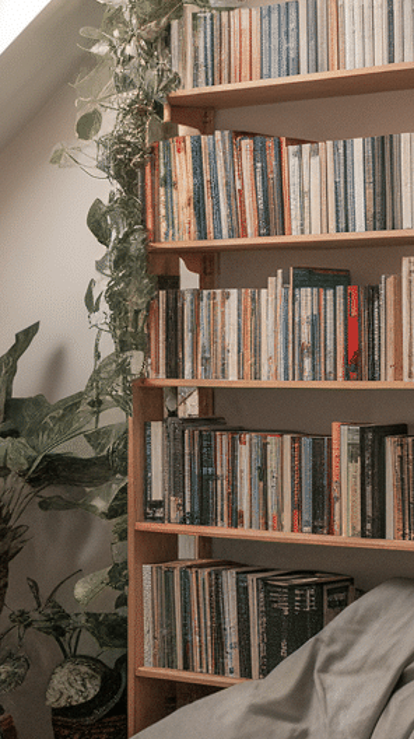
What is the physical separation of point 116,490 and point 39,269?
81 centimetres

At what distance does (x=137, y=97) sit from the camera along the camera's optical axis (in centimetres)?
402

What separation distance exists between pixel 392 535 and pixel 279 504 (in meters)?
0.32

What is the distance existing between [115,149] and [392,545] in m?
1.27

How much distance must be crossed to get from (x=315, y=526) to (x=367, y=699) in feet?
1.47

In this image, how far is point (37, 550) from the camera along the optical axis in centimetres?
456

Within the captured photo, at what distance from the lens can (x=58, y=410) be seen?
13.7 feet

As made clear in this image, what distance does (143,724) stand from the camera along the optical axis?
156 inches

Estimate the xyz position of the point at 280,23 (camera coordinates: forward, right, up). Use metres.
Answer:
(3.82, 0.18, 0.84)

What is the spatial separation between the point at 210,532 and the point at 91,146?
1.24 metres

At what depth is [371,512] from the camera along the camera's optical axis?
3.63 meters

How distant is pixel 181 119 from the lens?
160 inches

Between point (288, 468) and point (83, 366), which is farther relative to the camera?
point (83, 366)

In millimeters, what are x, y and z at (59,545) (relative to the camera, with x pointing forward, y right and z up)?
(4522, -431, -513)

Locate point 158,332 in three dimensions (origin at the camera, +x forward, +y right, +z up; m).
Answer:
(3.97, -0.12, 0.09)

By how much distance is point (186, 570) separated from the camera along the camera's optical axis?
391cm

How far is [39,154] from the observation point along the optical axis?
15.0ft

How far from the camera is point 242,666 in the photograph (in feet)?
12.6

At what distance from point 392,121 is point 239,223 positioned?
1.53 ft

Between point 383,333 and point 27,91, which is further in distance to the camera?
point 27,91

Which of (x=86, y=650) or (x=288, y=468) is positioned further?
(x=86, y=650)
